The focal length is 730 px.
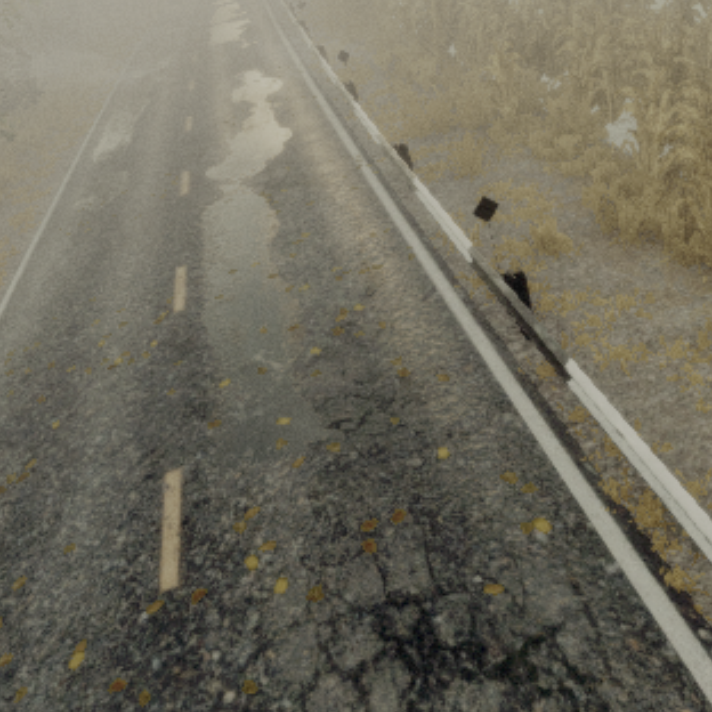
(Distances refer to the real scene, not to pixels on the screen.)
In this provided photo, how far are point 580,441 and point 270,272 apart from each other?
18.4 feet

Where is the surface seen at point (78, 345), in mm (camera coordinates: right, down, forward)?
(-4208, -188, 10862)

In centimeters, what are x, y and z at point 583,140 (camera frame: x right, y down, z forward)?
(377, -364, 1209)

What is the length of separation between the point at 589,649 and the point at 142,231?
11.3 meters

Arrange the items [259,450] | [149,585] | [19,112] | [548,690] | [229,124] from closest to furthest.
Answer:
[548,690] → [149,585] → [259,450] → [229,124] → [19,112]

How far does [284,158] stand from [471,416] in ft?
31.2

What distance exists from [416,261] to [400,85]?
9203mm

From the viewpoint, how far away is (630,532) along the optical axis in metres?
6.03

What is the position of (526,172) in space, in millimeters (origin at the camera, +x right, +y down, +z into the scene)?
(2773, -3061, 11912)

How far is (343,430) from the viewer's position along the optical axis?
770 cm

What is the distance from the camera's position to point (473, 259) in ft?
27.8

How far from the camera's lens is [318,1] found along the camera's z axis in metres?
31.9

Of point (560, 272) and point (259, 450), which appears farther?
point (560, 272)

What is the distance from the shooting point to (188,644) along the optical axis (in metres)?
6.10

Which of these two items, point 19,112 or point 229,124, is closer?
point 229,124

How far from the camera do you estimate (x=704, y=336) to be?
24.8ft

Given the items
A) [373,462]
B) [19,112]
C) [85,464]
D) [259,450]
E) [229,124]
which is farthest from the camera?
[19,112]

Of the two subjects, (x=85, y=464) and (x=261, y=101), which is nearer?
(x=85, y=464)

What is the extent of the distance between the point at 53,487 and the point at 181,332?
9.34ft

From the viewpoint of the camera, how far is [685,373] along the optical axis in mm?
7384

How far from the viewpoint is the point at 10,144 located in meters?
24.4

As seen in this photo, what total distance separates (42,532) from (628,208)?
7847 millimetres

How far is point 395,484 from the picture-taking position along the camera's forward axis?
692cm
